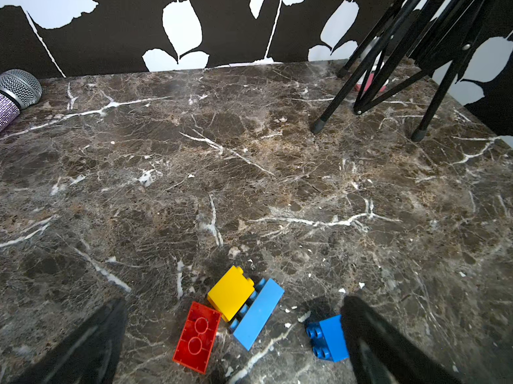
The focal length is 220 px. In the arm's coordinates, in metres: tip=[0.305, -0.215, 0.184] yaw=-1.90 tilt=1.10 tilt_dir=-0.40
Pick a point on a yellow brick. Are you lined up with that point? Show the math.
Yellow brick: pixel (230, 291)
Spot straight below the gripper: (210, 330)
Gap right in the picture ≈ 0.018 m
Gap up in the picture ≈ 0.031 m
Picture right, in the arm's axes = (cos(yaw), sin(yaw)) = (cos(-1.90), sin(-1.90)) = (-0.323, -0.946)
Picture up, in the arm's axes = (-sin(yaw), cos(yaw)) = (0.946, -0.323)
Move = gap right × picture right + gap up × picture up = 0.018 × (-0.323, -0.946) + 0.031 × (0.946, -0.323) = (0.024, -0.027) m
Goal = tip + move = (0.305, -0.215) + (0.024, -0.027) = (0.329, -0.242) m
Length of the move = √(0.024² + (-0.027)²) = 0.036 m
Lined up (within 0.02 m)? 0.036 ≥ 0.02, so no
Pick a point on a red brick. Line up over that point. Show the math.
Red brick: pixel (196, 335)
Spot straight below the gripper: (210, 330)
Gap right in the picture ≈ -0.014 m
Gap up in the picture ≈ -0.004 m
Picture right, in the arm's axes = (cos(yaw), sin(yaw)) = (cos(-1.90), sin(-1.90)) = (-0.323, -0.946)
Picture up, in the arm's axes = (-sin(yaw), cos(yaw)) = (0.946, -0.323)
Move = gap right × picture right + gap up × picture up = -0.014 × (-0.323, -0.946) + (-0.004) × (0.946, -0.323) = (0.001, 0.015) m
Goal = tip + move = (0.305, -0.215) + (0.001, 0.015) = (0.306, -0.200) m
Length of the move = √(0.001² + 0.015²) = 0.015 m
Already lined up (within 0.02 m)? 0.015 < 0.02, so yes
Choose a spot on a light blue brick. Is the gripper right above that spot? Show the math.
Light blue brick: pixel (258, 309)
Spot straight below the gripper: (210, 330)
Gap right in the picture ≈ 0.045 m
Gap up in the picture ≈ 0.016 m
Picture right, in the arm's axes = (cos(yaw), sin(yaw)) = (cos(-1.90), sin(-1.90)) = (-0.323, -0.946)
Picture up, in the arm's axes = (-sin(yaw), cos(yaw)) = (0.946, -0.323)
Move = gap right × picture right + gap up × picture up = 0.045 × (-0.323, -0.946) + 0.016 × (0.946, -0.323) = (0.001, -0.048) m
Goal = tip + move = (0.305, -0.215) + (0.001, -0.048) = (0.306, -0.263) m
Length of the move = √(0.001² + (-0.048)²) = 0.048 m
Lined up (within 0.02 m)? 0.048 ≥ 0.02, so no
